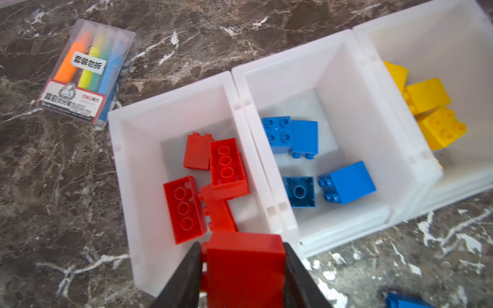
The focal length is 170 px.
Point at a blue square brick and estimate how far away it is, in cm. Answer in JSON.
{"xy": [346, 184], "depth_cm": 18.0}
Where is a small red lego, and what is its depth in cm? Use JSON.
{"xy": [187, 217], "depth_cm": 19.2}
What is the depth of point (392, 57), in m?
0.229
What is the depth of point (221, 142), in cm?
20.2
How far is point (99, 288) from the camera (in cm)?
20.5
